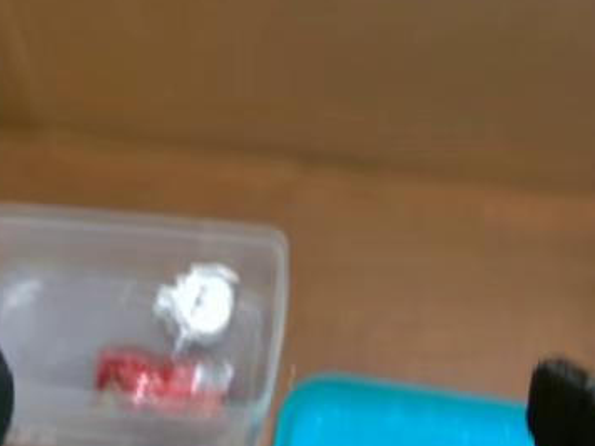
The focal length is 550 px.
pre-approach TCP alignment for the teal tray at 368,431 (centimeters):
8.5 to the right, 33.3 down
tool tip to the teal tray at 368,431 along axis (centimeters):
26.2
